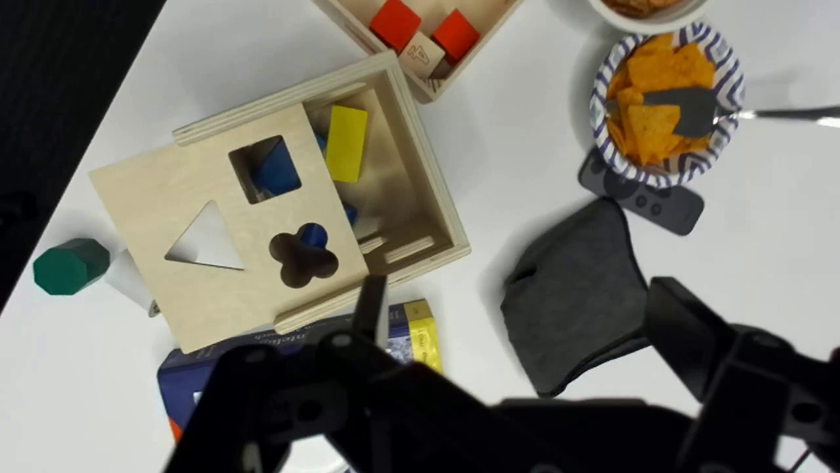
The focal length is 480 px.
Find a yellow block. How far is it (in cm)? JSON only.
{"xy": [345, 143], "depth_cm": 39.2}
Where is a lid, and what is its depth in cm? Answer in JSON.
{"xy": [256, 219], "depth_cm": 30.8}
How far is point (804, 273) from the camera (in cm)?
53.9
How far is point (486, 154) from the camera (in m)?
0.458
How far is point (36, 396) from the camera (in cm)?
43.2
